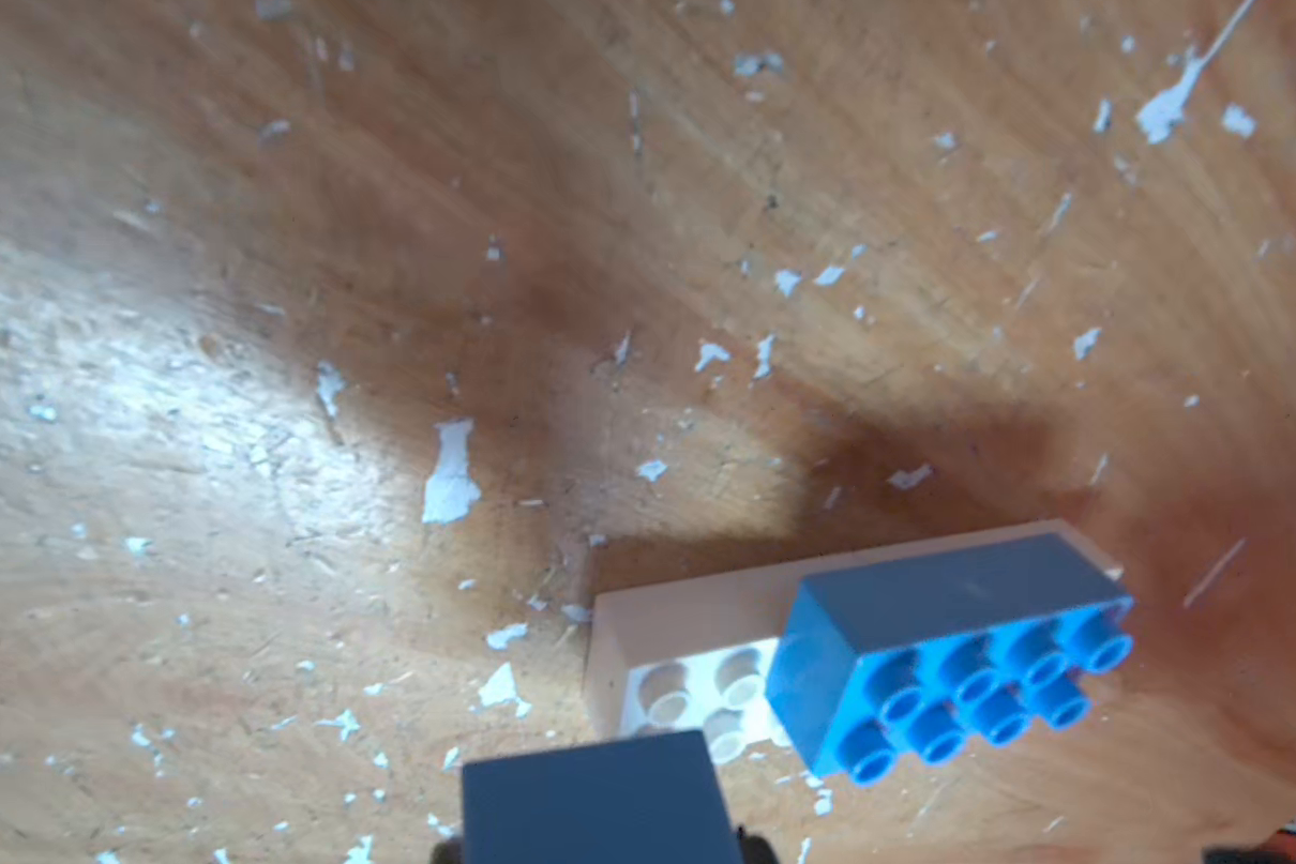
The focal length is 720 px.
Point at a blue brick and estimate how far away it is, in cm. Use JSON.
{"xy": [933, 649], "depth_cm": 12.5}
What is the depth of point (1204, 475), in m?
0.197
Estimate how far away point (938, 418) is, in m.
0.151
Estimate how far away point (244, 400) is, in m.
0.103
